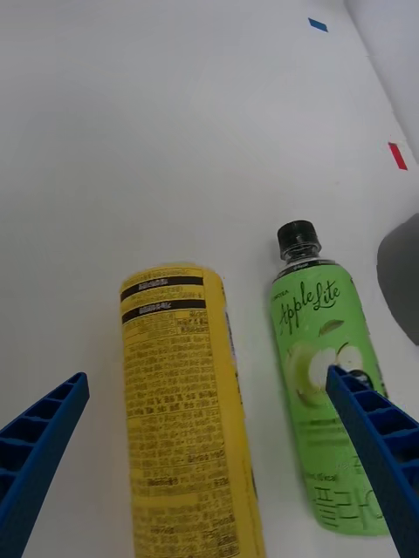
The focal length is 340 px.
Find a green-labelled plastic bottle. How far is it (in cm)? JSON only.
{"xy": [326, 349], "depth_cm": 21.6}
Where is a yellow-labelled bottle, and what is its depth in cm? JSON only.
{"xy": [179, 392], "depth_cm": 16.2}
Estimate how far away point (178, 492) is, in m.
0.15
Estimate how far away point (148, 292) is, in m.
0.18
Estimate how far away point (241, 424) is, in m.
0.17
